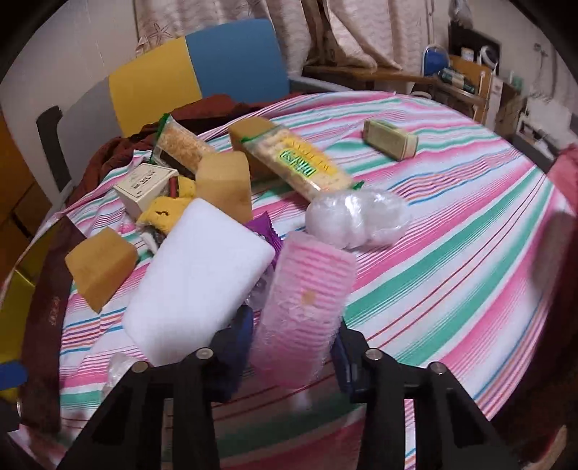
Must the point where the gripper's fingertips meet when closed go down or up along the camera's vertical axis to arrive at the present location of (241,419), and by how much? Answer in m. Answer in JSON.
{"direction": "down", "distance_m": 0.054}

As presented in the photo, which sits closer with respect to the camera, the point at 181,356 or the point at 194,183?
the point at 181,356

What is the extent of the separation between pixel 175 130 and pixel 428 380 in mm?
270

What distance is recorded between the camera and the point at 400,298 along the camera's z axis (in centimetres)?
12.5

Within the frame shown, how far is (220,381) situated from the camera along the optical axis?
0.068m

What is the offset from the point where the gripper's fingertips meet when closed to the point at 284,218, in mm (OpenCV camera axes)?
(-4, -65, 52)

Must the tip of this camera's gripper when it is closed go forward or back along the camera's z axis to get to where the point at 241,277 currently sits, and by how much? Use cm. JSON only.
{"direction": "back", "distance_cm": 2.5}

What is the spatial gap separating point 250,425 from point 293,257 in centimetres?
9.4

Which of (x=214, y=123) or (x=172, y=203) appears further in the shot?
(x=214, y=123)

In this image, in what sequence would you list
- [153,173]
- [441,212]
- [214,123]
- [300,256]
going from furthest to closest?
[214,123], [153,173], [441,212], [300,256]

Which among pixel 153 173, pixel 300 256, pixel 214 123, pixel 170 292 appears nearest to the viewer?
pixel 300 256

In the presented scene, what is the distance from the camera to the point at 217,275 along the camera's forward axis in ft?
0.343

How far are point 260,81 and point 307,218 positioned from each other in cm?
90.5

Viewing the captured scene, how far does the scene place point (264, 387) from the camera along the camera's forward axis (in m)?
0.105

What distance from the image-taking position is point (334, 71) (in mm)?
717

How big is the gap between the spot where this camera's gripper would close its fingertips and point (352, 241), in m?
0.061

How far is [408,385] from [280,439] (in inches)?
2.85

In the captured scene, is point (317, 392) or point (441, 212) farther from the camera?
point (441, 212)

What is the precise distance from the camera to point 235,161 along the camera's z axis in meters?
0.147

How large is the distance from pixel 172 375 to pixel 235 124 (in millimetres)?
250

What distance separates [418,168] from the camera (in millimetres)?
211

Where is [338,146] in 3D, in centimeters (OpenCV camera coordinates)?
(6.3, -13.2, 24.7)

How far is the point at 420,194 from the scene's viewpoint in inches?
7.15

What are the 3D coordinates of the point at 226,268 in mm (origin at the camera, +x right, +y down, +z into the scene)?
(-30, 7, 105)

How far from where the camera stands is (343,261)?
8.1cm

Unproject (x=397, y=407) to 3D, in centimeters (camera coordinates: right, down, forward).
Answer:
(3.3, 4.6, 4.8)

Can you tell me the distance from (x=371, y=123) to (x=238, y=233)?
0.786 ft
